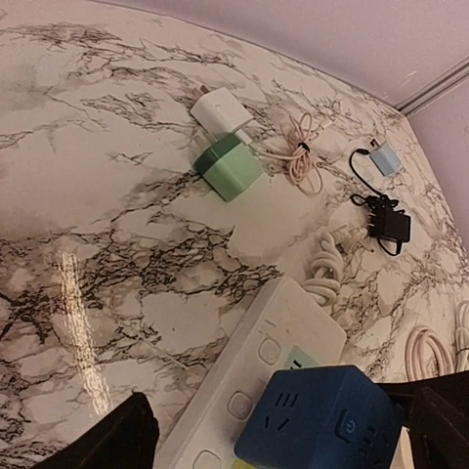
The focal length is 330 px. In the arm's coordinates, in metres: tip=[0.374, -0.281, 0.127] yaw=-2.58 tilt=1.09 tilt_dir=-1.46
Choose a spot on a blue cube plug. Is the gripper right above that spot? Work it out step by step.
Blue cube plug: pixel (325, 417)
Spot straight below the gripper: (157, 402)
Error right in the image ~ 0.043 m
Error up in the image ~ -0.003 m
Image right, in the arm's axes = (cos(yaw), sin(yaw)) = (cos(-2.58), sin(-2.58)) = (-0.846, -0.533)
Image up, in the arm's axes = (-sin(yaw), cos(yaw)) = (0.533, -0.846)
Move = error right * image right + error up * image up = 0.043 * (-0.846, -0.533) + (-0.003) * (0.533, -0.846) = (-0.038, -0.020) m
Target = tip + move = (0.374, -0.281) + (-0.038, -0.020) = (0.336, -0.301) m
Distance to move = sqrt((-0.038)**2 + (-0.020)**2) = 0.043 m
Lined up (within 0.02 m)? 0.043 >= 0.02, so no
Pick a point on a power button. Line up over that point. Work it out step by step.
Power button: pixel (347, 425)
Spot straight below the gripper: (157, 402)
Error right in the image ~ 0.053 m
Error up in the image ~ -0.008 m
Image right, in the arm's axes = (cos(yaw), sin(yaw)) = (cos(-2.58), sin(-2.58)) = (-0.846, -0.533)
Image up, in the arm's axes = (-sin(yaw), cos(yaw)) = (0.533, -0.846)
Move = error right * image right + error up * image up = 0.053 * (-0.846, -0.533) + (-0.008) * (0.533, -0.846) = (-0.049, -0.021) m
Target = tip + move = (0.374, -0.281) + (-0.049, -0.021) = (0.325, -0.302) m
Distance to move = sqrt((-0.049)**2 + (-0.021)**2) = 0.053 m
Already lined up (within 0.02 m)? 0.053 >= 0.02, so no
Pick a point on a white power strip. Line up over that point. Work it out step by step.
White power strip: pixel (284, 331)
Spot straight below the gripper: (157, 402)
Error right in the image ~ 0.076 m
Error up in the image ~ 0.053 m
Image right, in the arm's axes = (cos(yaw), sin(yaw)) = (cos(-2.58), sin(-2.58)) = (-0.846, -0.533)
Image up, in the arm's axes = (-sin(yaw), cos(yaw)) = (0.533, -0.846)
Move = error right * image right + error up * image up = 0.076 * (-0.846, -0.533) + 0.053 * (0.533, -0.846) = (-0.036, -0.085) m
Target = tip + move = (0.374, -0.281) + (-0.036, -0.085) = (0.338, -0.366) m
Distance to move = sqrt((-0.036)**2 + (-0.085)**2) = 0.092 m
Already lined up (within 0.02 m)? 0.092 >= 0.02, so no
